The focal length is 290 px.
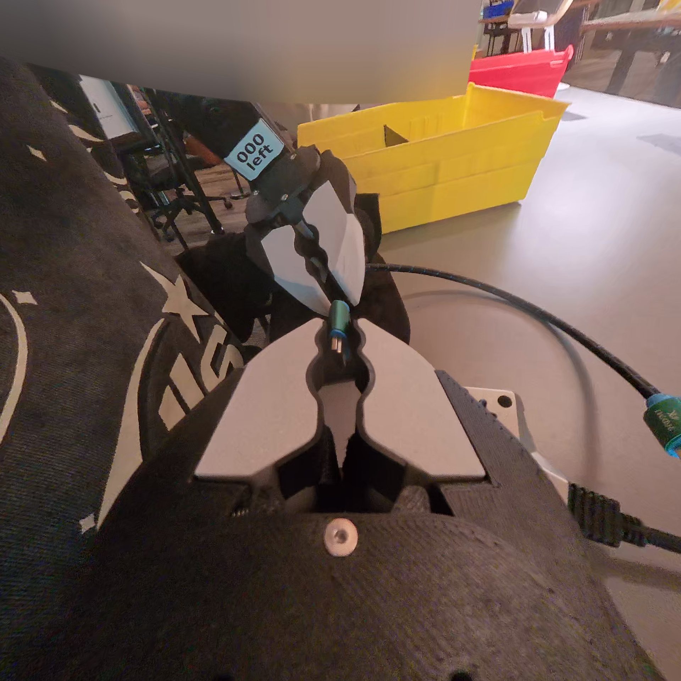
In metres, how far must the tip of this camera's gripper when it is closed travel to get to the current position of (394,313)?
0.121

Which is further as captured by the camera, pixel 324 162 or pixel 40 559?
pixel 324 162

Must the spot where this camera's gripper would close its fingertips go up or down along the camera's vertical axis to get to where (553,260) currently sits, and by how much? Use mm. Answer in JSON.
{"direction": "up", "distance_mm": 74}

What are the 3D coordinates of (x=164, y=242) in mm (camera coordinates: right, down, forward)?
(-1361, -757, 2204)

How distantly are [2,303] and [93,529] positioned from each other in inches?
3.88

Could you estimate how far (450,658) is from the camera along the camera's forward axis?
0.038 m

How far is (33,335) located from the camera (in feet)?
0.393

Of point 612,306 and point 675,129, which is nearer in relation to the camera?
point 612,306

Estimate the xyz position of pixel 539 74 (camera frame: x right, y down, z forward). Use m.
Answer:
(0.418, -0.557, 0.599)

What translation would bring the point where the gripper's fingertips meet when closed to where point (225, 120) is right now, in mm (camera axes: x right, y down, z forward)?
(-74, -134, 40)

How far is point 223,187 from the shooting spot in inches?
113.34

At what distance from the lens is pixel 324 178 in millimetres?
196

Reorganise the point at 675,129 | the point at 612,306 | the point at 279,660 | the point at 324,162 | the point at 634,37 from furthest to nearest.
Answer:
the point at 634,37, the point at 675,129, the point at 612,306, the point at 324,162, the point at 279,660

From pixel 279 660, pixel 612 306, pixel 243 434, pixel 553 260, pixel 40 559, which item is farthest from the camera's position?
pixel 553 260

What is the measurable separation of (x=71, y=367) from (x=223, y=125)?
0.170 meters

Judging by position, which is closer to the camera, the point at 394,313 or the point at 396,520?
the point at 396,520

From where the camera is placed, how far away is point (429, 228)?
376 mm

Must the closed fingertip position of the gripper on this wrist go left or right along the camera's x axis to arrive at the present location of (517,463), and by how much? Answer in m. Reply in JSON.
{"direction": "right", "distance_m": 0.042}

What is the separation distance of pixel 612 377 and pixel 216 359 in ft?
0.965

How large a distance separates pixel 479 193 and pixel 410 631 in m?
0.428

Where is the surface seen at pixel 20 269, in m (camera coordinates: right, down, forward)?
(-0.142, -0.031, 0.127)

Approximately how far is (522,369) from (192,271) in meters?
0.321

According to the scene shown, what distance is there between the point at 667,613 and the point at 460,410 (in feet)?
0.500

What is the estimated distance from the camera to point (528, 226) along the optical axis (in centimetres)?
34.4

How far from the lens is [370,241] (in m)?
0.264

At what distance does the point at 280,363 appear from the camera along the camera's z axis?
0.097 meters

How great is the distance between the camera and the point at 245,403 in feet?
0.268
